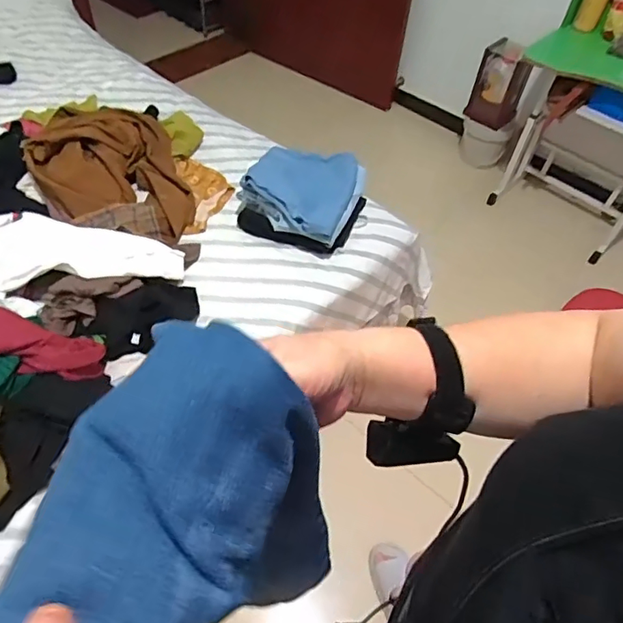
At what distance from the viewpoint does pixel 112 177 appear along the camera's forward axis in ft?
4.052

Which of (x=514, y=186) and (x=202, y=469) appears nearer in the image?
(x=202, y=469)

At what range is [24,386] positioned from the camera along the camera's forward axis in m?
0.927

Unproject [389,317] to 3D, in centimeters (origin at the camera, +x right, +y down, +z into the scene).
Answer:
(24.2, 2.0, 161.4)

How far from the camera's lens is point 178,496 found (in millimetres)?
265

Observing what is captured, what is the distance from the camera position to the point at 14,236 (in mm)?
1045

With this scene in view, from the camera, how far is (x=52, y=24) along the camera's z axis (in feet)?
6.260

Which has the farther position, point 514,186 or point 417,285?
point 514,186

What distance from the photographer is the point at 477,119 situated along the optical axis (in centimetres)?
265.1

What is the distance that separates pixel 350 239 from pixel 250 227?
0.830 ft

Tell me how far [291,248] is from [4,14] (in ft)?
5.331

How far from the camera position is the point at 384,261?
1.313 m

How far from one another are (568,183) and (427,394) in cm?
245.8

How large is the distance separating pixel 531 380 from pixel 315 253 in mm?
942

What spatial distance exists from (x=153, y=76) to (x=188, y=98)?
18.5 centimetres

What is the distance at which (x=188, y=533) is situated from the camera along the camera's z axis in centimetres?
26.4

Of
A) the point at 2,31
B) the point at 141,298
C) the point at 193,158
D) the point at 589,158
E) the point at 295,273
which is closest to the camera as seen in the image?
the point at 141,298

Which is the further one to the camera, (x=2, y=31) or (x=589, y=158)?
(x=589, y=158)

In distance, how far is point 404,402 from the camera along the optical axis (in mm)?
349

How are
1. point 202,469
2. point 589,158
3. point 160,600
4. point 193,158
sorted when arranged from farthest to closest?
point 589,158
point 193,158
point 202,469
point 160,600

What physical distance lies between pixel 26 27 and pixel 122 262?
1421 mm

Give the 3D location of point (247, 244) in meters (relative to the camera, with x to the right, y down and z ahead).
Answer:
(-0.157, -0.163, 1.266)

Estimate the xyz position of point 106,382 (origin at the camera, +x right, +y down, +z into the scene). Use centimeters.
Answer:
(-40.0, 13.9, 100.6)
